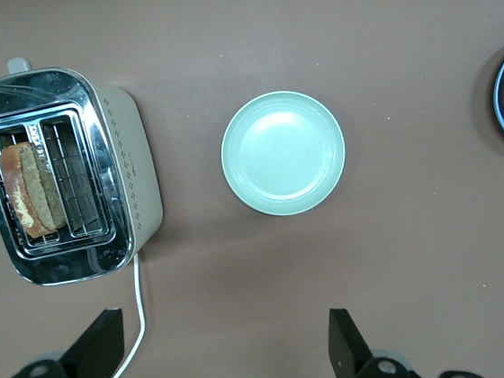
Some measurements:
> Describe the slice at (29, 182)'s position with the gripper's fingertips as the reference point: three values x, y, z in cm, camera axes x forward, y left, z up.
(19.6, 21.9, 6.4)
> Locate the toaster relative to the gripper fingertips. Express the answer as x, y, z in cm on the camera axes x forward, y left, z up.
(22.5, 17.8, 13.2)
